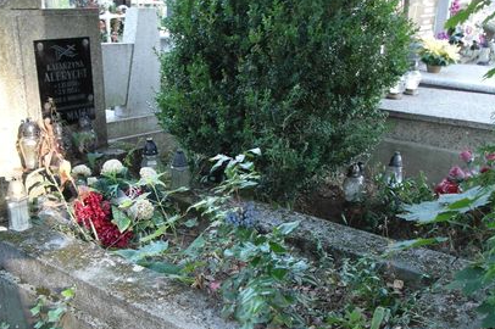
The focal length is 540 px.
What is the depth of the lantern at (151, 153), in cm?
299.1
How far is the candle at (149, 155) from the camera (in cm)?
299.1
